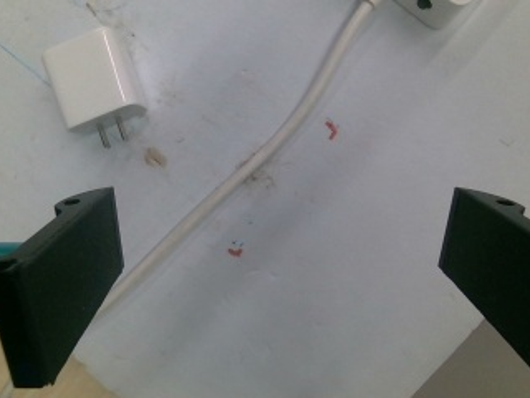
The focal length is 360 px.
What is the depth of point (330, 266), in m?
0.23
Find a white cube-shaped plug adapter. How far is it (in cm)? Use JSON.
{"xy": [91, 70], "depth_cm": 20.6}
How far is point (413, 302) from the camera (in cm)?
22.1
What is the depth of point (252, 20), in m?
0.22
